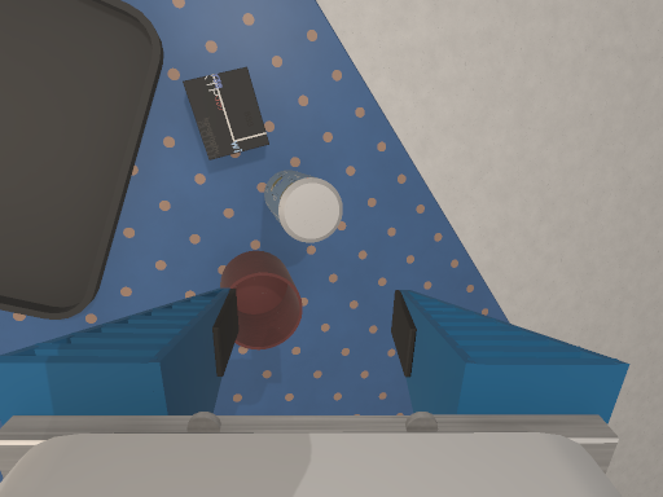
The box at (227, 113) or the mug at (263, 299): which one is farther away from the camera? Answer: the mug
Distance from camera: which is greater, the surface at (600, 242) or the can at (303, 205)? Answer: the surface at (600, 242)
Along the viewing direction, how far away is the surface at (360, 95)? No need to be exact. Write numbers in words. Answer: forty-three centimetres
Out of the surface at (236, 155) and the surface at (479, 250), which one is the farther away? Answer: the surface at (479, 250)
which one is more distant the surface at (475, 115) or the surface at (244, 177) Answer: the surface at (475, 115)
